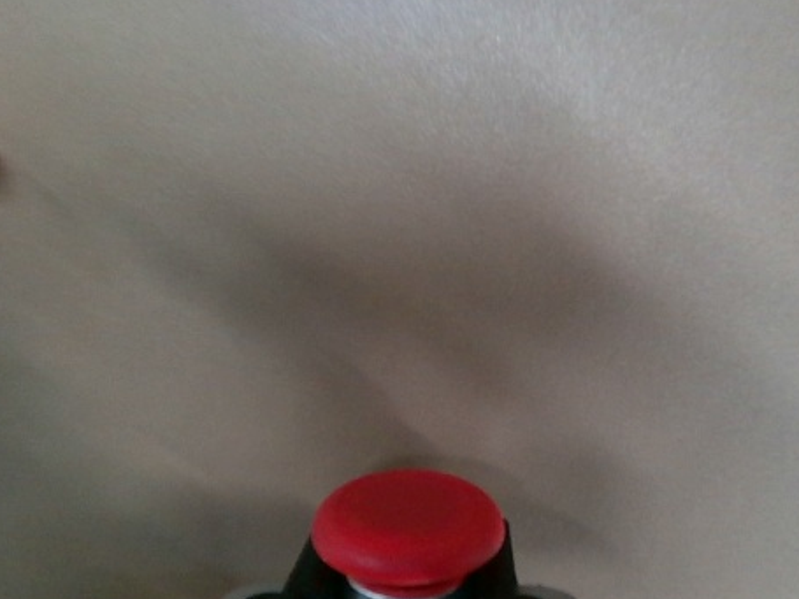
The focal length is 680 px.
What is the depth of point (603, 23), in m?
0.144
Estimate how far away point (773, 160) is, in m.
0.150
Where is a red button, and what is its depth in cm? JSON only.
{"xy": [408, 533], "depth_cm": 13.6}
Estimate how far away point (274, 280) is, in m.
0.161
